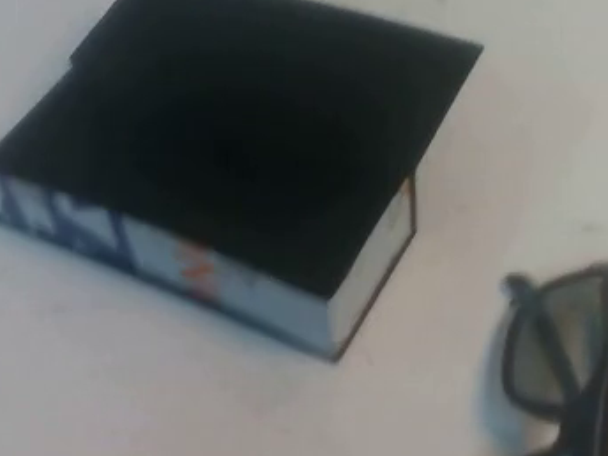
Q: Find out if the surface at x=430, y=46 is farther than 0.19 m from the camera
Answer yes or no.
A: Yes.
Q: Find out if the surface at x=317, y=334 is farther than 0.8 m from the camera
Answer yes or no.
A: No.
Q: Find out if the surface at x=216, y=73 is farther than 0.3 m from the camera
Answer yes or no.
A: Yes.
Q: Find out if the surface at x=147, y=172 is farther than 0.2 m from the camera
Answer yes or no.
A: Yes.
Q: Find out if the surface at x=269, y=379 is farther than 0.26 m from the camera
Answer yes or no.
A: Yes.
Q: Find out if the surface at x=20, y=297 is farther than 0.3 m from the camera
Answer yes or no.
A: Yes.
